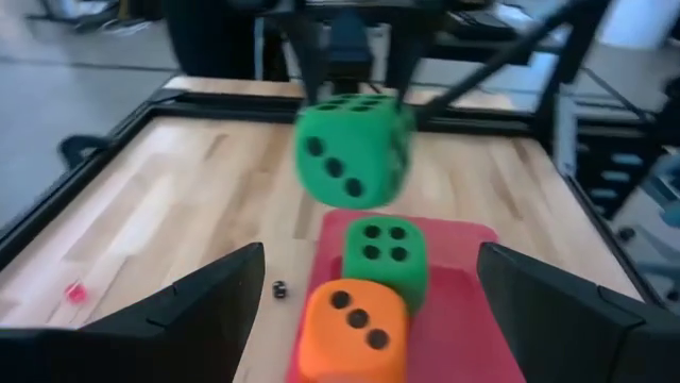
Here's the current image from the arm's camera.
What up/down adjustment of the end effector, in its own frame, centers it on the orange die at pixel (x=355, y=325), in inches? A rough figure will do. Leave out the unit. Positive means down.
5

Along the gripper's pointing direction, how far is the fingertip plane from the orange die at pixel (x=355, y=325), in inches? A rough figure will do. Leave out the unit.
5

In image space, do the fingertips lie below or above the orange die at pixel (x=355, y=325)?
above

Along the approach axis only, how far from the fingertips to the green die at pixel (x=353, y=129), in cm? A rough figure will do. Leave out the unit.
15

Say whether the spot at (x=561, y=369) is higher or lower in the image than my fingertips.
lower

